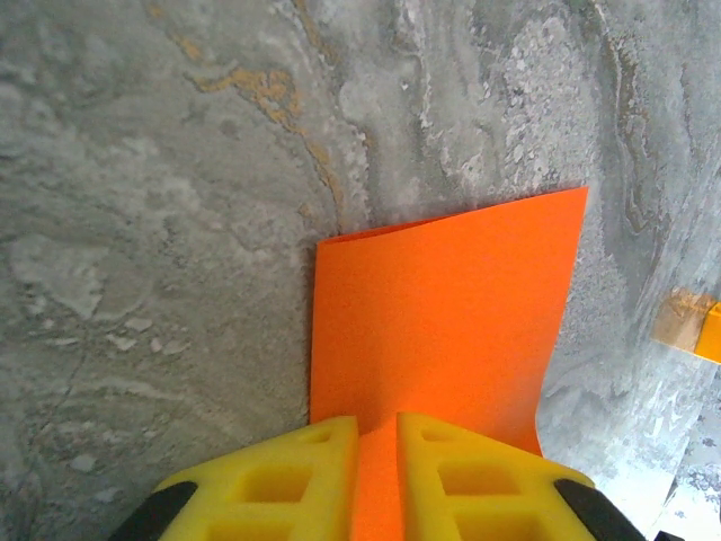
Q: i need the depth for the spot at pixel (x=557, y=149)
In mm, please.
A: 115 millimeters
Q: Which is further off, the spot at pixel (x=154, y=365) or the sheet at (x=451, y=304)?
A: the sheet at (x=451, y=304)
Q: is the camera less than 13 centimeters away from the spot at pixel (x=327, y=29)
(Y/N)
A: Y
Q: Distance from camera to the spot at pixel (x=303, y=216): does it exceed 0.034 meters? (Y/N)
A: Y
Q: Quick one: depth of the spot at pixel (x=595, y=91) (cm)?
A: 12.0 centimeters
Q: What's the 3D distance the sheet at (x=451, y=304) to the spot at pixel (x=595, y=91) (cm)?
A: 7.4 centimeters
